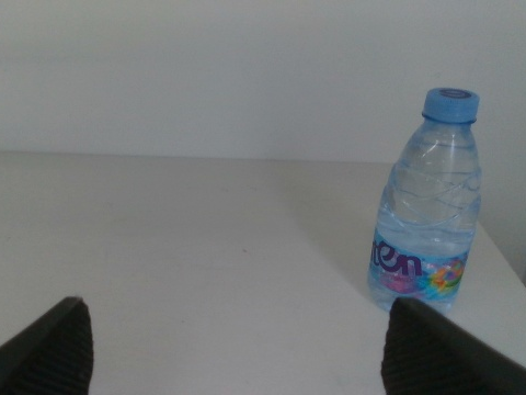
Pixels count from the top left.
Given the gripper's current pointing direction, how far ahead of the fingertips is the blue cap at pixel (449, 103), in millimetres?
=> 204
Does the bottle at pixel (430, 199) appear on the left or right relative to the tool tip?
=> right
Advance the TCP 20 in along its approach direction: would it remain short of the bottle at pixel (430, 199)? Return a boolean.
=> false
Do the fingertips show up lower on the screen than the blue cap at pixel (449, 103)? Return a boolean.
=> true
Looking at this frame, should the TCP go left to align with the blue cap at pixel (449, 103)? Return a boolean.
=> false
